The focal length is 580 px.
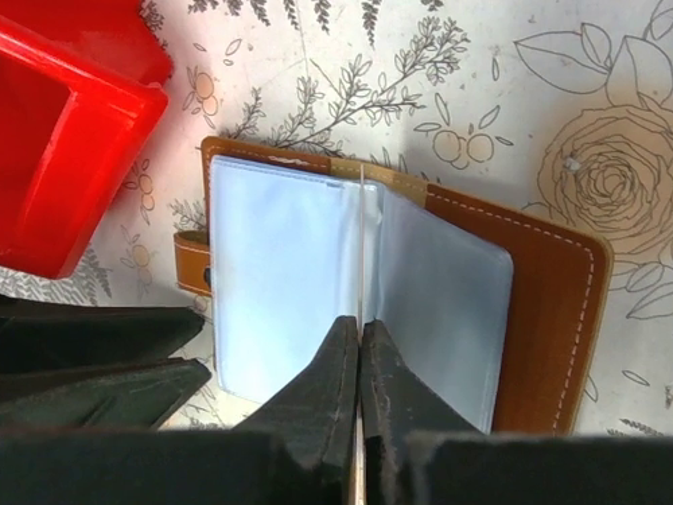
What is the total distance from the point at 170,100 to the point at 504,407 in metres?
0.174

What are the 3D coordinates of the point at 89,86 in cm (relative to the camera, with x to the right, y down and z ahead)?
(-8.0, -5.4, 19.3)

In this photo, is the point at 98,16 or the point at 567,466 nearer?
the point at 567,466

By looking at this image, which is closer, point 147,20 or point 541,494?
point 541,494

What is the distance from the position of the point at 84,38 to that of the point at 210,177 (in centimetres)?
6.3

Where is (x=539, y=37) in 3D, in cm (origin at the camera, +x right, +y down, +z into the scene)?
(5.2, -5.5, 14.8)

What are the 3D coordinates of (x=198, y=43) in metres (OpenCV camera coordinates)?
(-0.052, -0.078, 0.222)

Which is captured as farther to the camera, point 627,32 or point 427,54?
point 427,54

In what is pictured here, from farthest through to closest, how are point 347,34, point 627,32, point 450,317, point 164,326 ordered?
point 164,326, point 347,34, point 450,317, point 627,32

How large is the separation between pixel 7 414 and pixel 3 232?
8.5 cm

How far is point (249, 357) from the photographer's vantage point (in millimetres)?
221

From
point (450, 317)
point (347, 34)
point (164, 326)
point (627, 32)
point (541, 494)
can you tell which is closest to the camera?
point (541, 494)

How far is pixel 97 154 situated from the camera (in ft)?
0.713

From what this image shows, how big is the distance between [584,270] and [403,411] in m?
0.073

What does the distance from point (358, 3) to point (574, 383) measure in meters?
0.125

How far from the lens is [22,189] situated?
273mm

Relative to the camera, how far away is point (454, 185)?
0.565 feet

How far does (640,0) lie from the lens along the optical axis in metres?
0.132

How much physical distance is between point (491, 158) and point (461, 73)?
0.025 metres

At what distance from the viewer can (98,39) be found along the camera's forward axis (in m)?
0.211

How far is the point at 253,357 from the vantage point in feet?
0.721

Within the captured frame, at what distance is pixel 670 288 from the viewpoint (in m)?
0.143

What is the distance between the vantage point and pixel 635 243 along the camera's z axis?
0.145 metres
